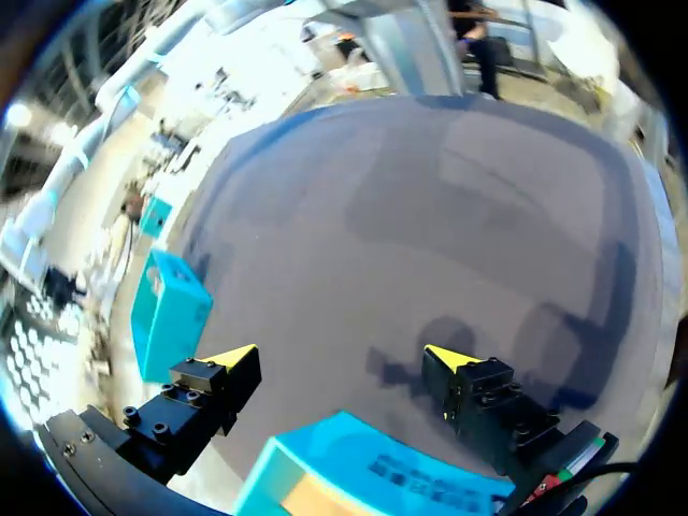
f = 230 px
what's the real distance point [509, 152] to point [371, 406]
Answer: About 17.8 in, straight-line.
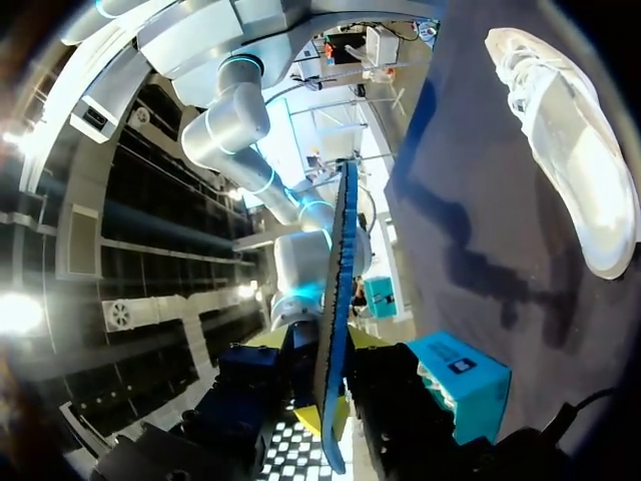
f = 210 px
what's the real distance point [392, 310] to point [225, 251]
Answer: About 247.8 in, straight-line.
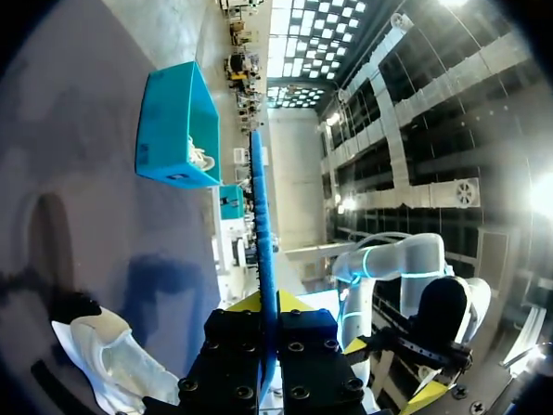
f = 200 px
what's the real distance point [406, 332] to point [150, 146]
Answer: About 22.4 in, straight-line.
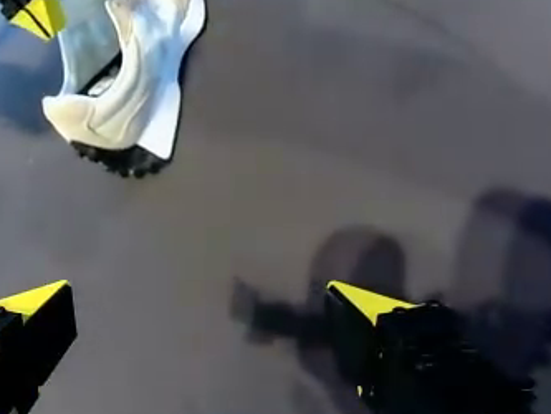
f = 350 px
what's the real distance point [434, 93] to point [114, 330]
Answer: About 14.2 in, straight-line.
